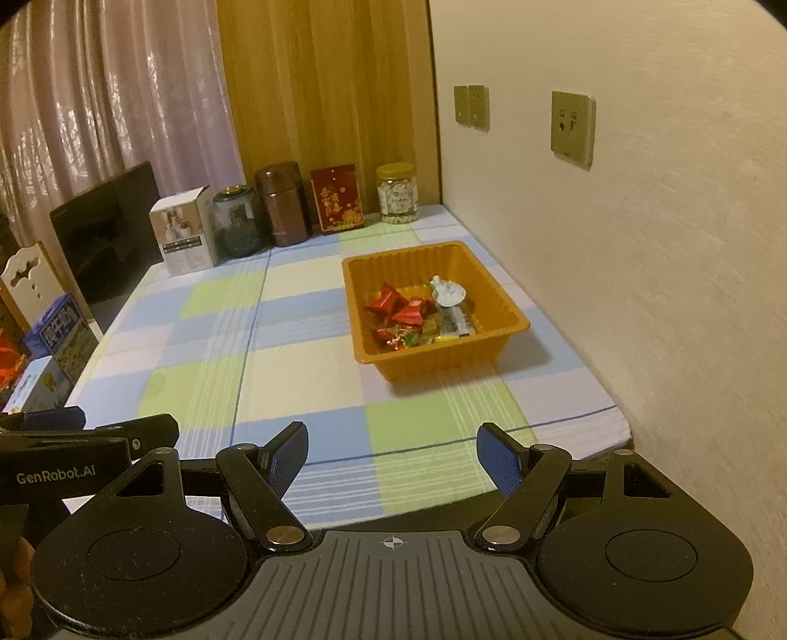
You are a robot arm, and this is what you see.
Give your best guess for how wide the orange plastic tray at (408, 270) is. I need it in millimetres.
213 mm

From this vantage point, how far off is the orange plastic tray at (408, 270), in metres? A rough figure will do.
0.63 m

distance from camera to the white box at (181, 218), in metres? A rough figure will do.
0.72 m

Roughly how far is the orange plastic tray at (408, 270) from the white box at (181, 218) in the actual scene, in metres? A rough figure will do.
0.55 m

